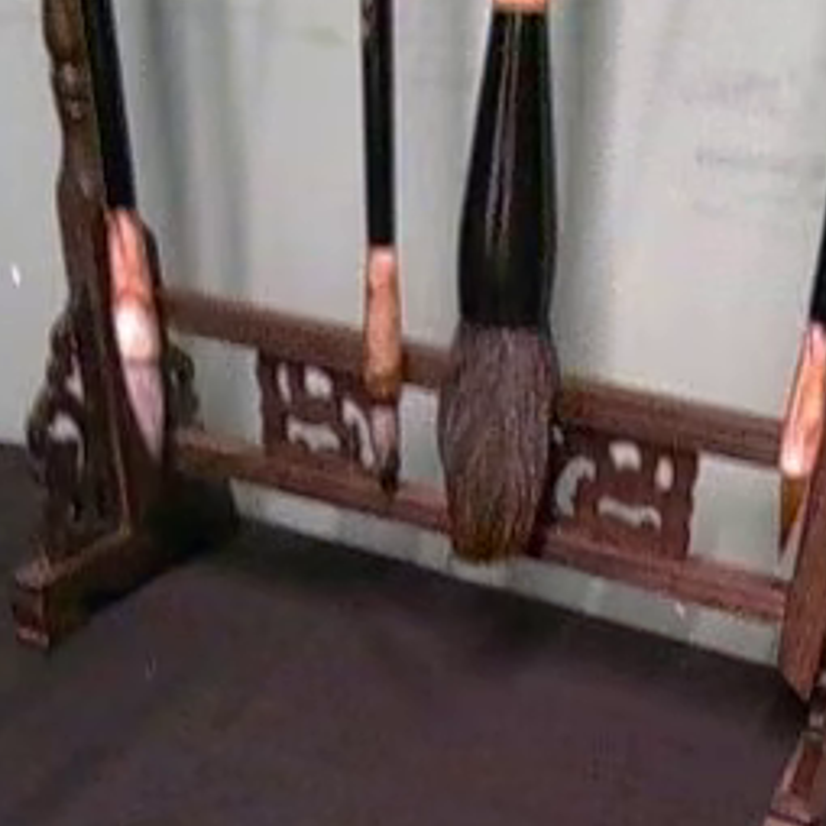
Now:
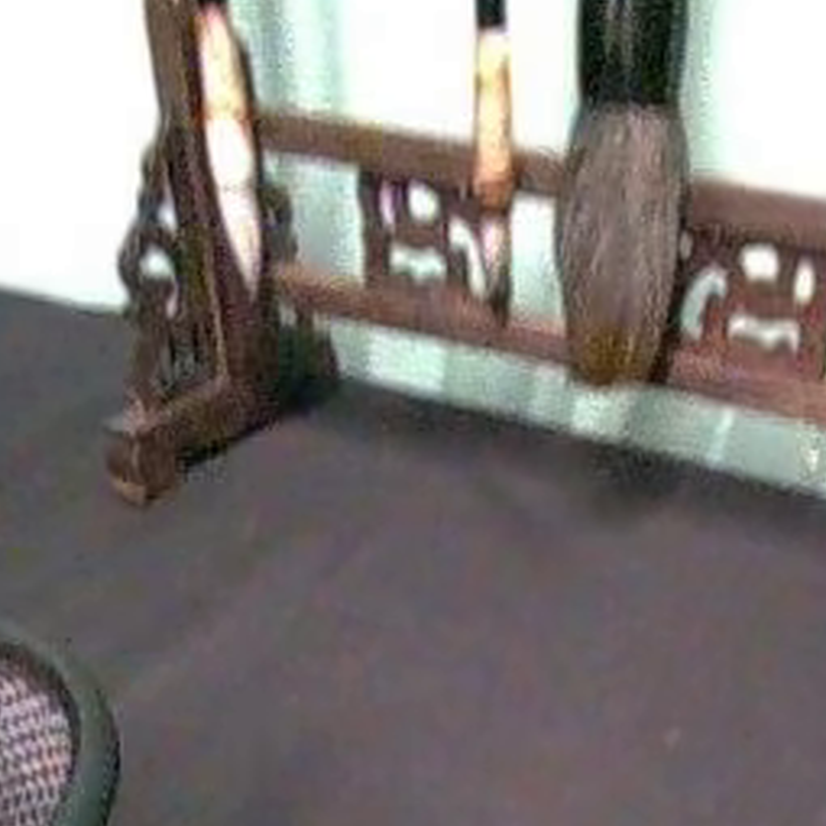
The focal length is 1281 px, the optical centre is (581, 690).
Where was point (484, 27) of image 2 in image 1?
[374, 245]
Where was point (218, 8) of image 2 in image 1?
[127, 208]
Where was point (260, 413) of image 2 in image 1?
[162, 557]
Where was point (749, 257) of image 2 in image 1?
[615, 449]
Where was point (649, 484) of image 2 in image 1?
[527, 636]
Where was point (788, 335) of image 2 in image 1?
[652, 516]
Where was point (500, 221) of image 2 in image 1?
[389, 409]
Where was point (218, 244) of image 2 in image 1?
[123, 413]
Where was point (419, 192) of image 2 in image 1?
[314, 375]
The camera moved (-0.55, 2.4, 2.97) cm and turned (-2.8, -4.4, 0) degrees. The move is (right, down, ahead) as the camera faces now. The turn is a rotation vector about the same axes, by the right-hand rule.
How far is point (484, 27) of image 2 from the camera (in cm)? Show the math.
Match in image 1: (374, 245)
Lens distortion: small
With the camera's turn undone = (374, 245) rotated by (2.8, 4.4, 0) degrees = (471, 178)
Disparity in y = 178 - 27 = 151 px
Pixels from centre = 178 - 690 = -512 px
Depth = (focal length * move down - pixels from centre * move ahead) / disparity = (1281 * 2.4 - (-512) * 2.97) / 151 = (3074.4 - (-1520.64)) / 151 = 4595.04 / 151 = 30.4 cm
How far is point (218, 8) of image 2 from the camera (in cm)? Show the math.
Match in image 1: (127, 208)
Lens distortion: too large to triangulate
Estimated depth ≈ 32.7 cm
